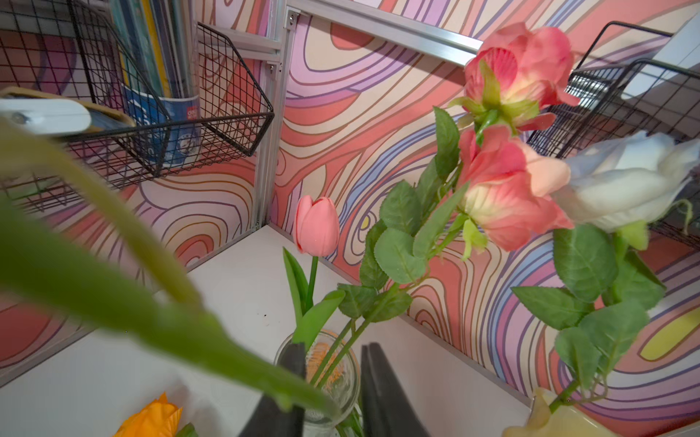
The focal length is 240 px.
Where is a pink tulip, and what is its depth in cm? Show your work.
Location: (316, 227)
Edges: (314, 256), (320, 198)
Size in pixels = √((320 − 314)² + (256 − 198)²) = 58 px
Actual size ≈ 4.5 cm
Depth = focal length × actual size ÷ size in pixels = 240 × 4.5 ÷ 58 = 18.6 cm
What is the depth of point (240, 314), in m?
0.446
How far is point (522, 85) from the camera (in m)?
0.177
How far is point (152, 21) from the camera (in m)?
0.203
